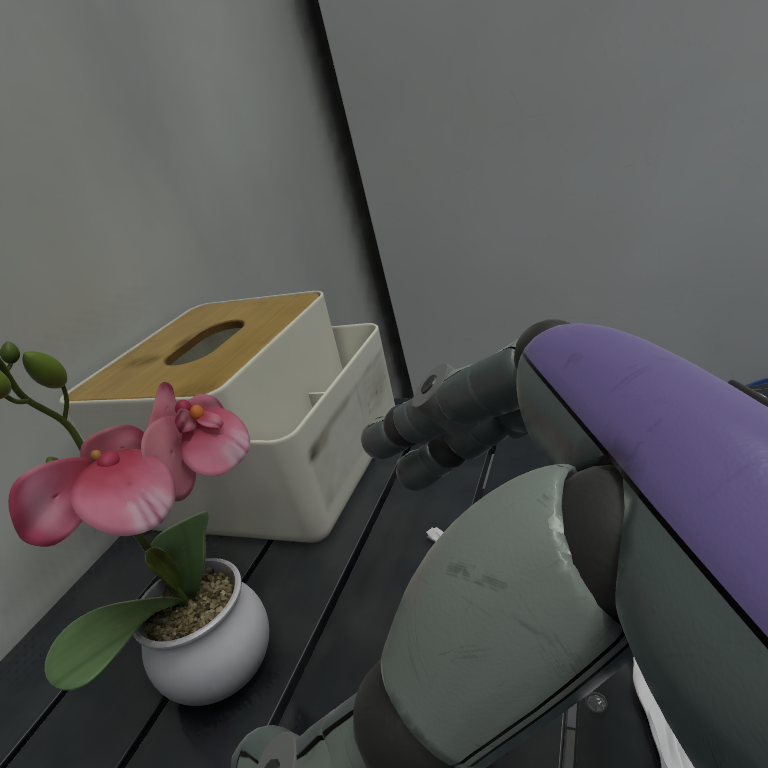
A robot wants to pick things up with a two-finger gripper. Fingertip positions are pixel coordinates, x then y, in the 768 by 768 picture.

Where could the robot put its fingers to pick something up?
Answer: [[26, 698], [244, 566]]

